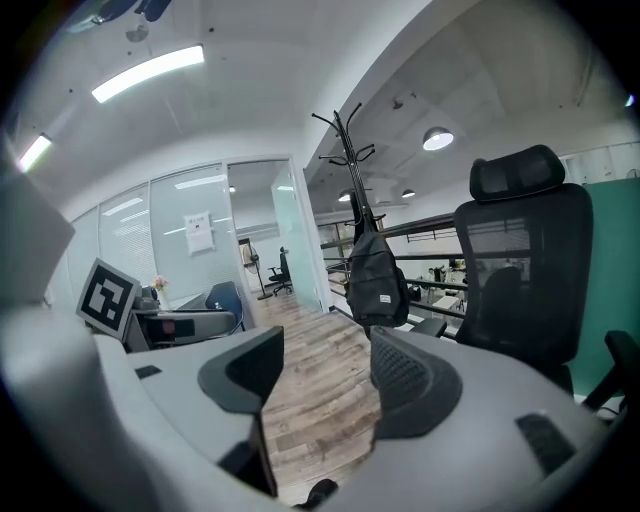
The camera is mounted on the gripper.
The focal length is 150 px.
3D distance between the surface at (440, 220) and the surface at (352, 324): 141 centimetres
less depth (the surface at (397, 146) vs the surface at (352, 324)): the surface at (352, 324)
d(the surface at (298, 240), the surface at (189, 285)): 155 centimetres
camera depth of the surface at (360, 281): 64 centimetres
